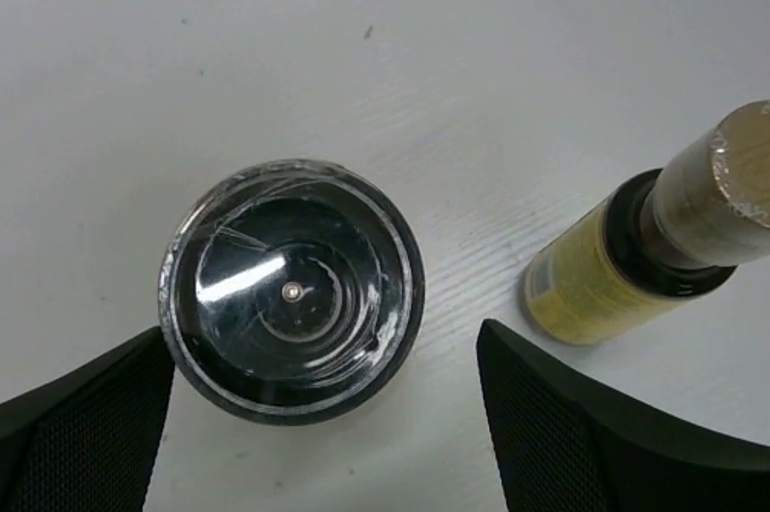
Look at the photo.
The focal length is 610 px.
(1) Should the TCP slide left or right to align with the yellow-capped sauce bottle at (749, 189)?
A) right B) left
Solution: A
